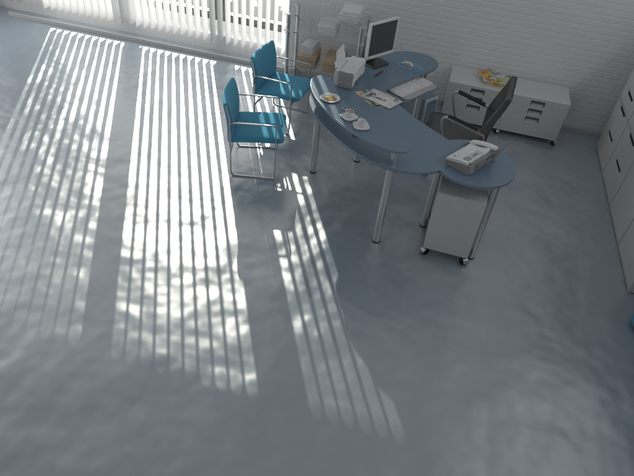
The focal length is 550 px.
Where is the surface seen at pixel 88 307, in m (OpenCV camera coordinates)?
(-1.53, 0.47, 3.68)

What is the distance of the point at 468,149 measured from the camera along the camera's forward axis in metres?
4.04

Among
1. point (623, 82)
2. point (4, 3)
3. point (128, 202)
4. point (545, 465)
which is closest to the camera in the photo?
point (545, 465)

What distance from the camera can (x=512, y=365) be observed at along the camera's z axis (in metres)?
3.62

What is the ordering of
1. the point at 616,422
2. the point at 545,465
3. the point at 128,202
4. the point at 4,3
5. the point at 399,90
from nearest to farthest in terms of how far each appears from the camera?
1. the point at 545,465
2. the point at 616,422
3. the point at 128,202
4. the point at 399,90
5. the point at 4,3

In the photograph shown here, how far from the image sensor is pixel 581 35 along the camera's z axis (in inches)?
218

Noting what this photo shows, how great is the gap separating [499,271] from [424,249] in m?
0.61

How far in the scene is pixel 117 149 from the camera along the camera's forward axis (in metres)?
5.11

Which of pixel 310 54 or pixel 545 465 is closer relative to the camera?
pixel 545 465

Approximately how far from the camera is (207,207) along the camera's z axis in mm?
4575

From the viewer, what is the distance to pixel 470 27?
578 cm

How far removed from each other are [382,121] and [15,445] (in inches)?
129

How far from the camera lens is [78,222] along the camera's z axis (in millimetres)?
4302

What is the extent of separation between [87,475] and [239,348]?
1.10 metres

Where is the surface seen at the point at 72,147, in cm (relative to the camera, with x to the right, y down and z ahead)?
(-226, -83, 506)

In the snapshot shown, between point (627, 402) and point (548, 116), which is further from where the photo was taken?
point (548, 116)

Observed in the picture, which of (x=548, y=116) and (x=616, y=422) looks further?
(x=548, y=116)

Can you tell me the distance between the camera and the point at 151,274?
3.96 m

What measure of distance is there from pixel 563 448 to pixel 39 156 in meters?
4.70

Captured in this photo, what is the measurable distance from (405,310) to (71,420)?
2.23 metres

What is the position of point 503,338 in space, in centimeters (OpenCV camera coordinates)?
(128, 69, 378)

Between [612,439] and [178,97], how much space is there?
5015mm

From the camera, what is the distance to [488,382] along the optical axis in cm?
350
